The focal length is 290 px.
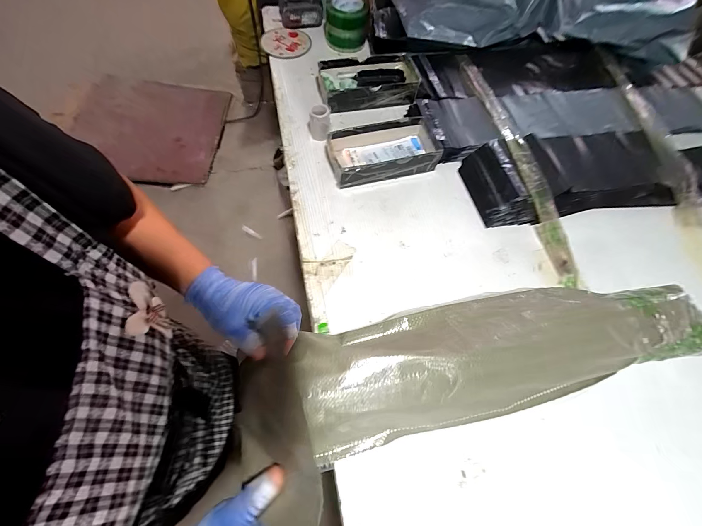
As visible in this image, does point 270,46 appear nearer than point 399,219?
No

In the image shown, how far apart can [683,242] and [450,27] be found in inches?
28.69

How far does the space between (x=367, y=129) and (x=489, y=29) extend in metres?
0.51

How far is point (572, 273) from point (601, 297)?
0.10 metres

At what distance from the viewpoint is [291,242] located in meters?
1.48

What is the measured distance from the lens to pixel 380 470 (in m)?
0.39

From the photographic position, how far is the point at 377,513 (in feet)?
1.25

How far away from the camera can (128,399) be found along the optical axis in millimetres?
225

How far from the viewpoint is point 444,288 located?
1.708ft

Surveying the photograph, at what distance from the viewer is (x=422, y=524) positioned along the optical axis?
1.248ft

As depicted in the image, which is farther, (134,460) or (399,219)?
(399,219)

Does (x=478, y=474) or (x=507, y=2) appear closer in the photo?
(x=478, y=474)

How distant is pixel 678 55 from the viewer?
2.625ft

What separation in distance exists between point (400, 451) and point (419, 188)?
1.522ft

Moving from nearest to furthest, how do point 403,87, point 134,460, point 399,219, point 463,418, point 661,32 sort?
point 134,460, point 463,418, point 399,219, point 403,87, point 661,32

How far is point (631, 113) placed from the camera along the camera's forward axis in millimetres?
719

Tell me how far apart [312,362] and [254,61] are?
1865mm

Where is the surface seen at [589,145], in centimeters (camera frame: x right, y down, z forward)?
(53.9, -26.6, 66.8)

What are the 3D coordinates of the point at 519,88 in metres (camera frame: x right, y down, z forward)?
(0.433, -0.448, 0.758)

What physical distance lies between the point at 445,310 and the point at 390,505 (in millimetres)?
266

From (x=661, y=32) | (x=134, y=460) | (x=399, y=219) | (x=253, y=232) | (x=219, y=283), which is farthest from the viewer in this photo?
(x=253, y=232)

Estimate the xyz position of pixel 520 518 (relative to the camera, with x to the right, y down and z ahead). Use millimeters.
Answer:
(223, 337, 388)

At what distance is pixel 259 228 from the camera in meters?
1.46
